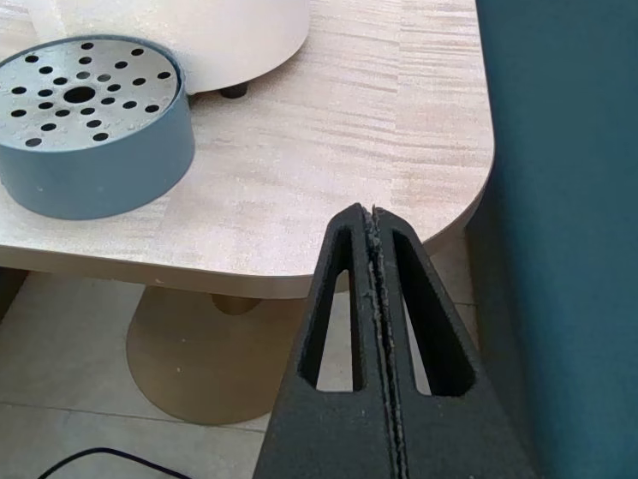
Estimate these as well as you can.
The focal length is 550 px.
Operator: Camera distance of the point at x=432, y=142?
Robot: About 384 mm
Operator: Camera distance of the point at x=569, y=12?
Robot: About 1181 mm
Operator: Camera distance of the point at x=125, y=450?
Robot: About 978 mm
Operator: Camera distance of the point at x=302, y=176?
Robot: About 354 mm
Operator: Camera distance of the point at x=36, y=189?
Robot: About 303 mm
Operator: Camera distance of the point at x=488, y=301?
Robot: About 851 mm
